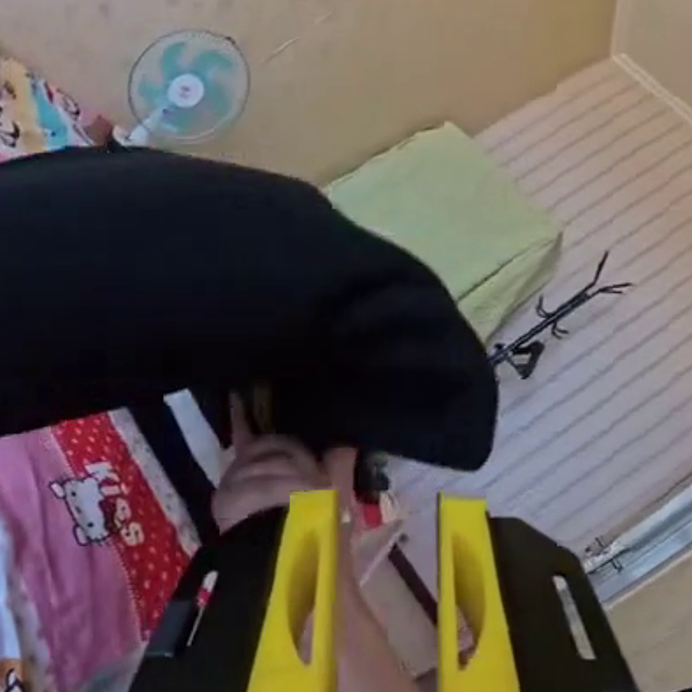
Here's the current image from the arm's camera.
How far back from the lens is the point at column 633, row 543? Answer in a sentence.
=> Looking through the camera, the point at column 633, row 543 is about 1.592 m away.
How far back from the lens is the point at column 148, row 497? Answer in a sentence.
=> Looking through the camera, the point at column 148, row 497 is about 0.572 m away.
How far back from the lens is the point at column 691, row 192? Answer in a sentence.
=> Looking through the camera, the point at column 691, row 192 is about 2.486 m away.
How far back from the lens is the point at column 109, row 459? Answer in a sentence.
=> Looking through the camera, the point at column 109, row 459 is about 0.565 m away.
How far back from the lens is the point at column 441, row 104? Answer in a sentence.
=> Looking through the camera, the point at column 441, row 104 is about 2.649 m away.
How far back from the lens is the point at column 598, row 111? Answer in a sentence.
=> Looking through the camera, the point at column 598, row 111 is about 2.751 m away.
